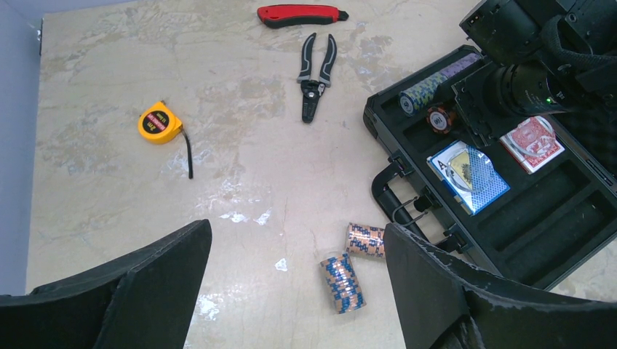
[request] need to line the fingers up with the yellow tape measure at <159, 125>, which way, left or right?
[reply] left
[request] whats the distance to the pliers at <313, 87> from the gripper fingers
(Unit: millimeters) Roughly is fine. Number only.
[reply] 402
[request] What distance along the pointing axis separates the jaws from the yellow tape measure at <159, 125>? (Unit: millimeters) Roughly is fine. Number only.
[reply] 291
